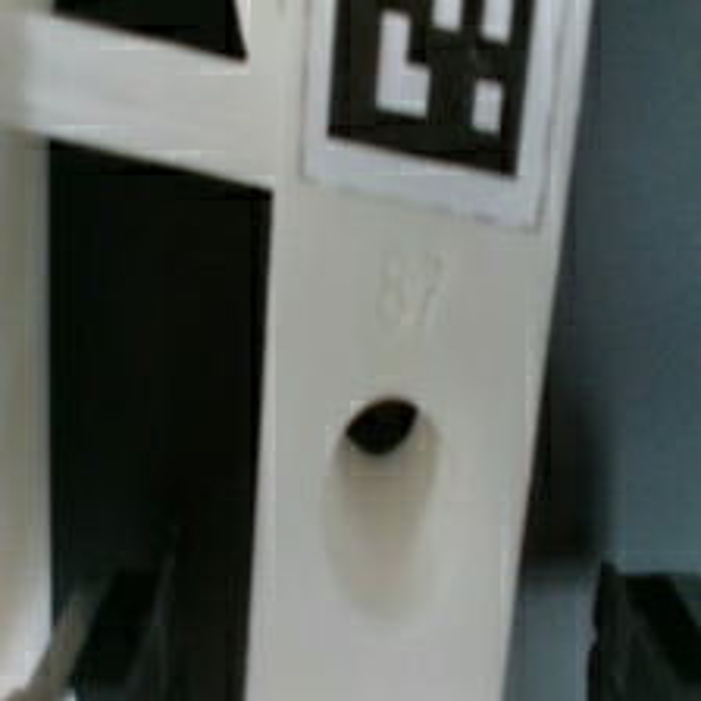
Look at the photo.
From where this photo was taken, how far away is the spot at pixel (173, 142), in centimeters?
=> Maybe 6.0 cm.
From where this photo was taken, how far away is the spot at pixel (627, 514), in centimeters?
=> Maybe 8.9 cm.
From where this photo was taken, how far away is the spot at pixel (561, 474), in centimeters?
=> Maybe 8.8 cm.
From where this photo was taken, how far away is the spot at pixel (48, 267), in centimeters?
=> Maybe 8.2 cm.
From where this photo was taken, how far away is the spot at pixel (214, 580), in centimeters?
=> Maybe 9.0 cm.
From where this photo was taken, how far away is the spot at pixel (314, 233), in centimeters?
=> Maybe 5.3 cm.
